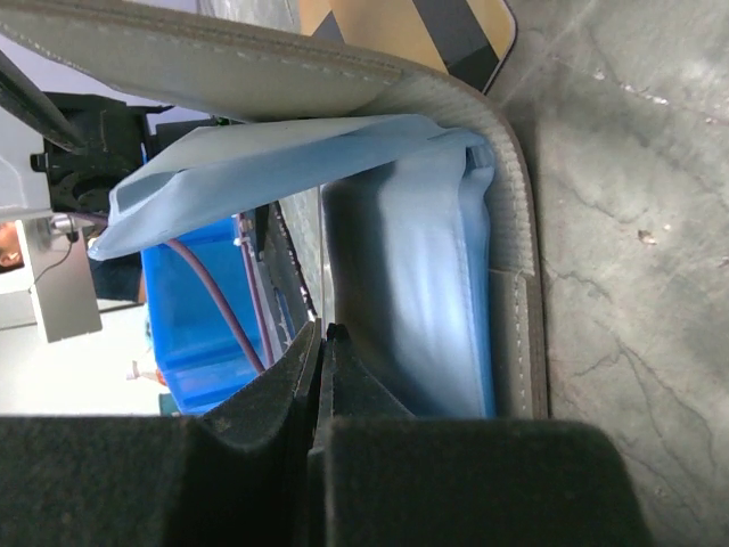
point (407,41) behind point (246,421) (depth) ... 36 millimeters
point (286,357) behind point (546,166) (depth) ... 33 millimeters
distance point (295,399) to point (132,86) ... 61 millimeters
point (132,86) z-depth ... 82 millimeters
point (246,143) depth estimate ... 92 millimeters
